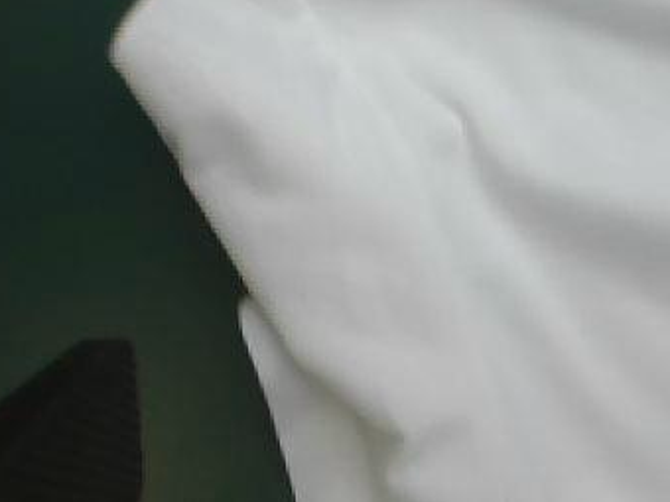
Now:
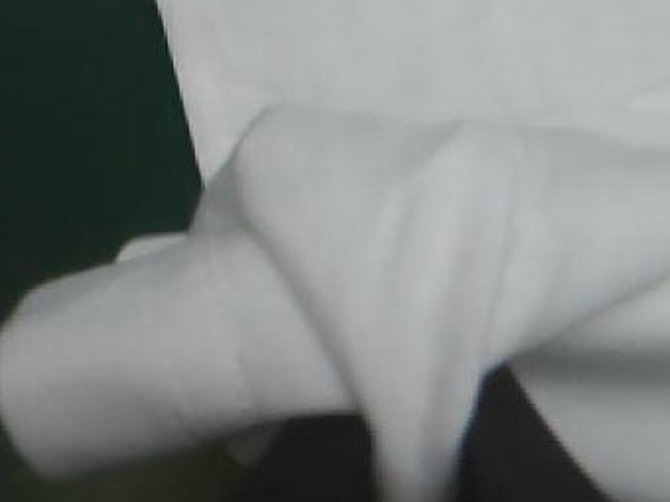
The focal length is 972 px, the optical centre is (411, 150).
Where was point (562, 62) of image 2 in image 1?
out of view
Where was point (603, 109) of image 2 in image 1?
out of view
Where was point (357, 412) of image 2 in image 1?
on the gripper
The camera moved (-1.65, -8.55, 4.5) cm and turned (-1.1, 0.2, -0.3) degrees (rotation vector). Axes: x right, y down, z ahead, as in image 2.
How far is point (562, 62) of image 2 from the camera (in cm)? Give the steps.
In image 1: out of view, so can't triangulate
Depth ≈ 24.7 cm
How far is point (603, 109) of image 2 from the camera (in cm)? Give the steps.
In image 1: out of view, so can't triangulate
Depth ≈ 24.6 cm
